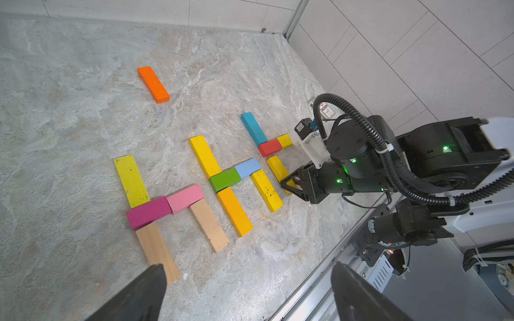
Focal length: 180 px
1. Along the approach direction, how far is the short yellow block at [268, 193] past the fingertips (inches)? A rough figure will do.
10
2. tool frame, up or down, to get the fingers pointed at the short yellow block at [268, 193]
down
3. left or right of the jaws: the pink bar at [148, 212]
left
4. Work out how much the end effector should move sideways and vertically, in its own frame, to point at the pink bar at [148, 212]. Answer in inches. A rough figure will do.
6 to the left and 4 down
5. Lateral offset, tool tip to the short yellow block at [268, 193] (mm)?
41 to the right
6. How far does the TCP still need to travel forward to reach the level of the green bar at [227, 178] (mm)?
254
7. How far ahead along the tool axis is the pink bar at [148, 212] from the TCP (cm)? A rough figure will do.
16
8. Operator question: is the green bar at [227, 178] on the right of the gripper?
No.
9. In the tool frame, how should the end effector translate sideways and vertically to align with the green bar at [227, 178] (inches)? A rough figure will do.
2 to the left and 4 down
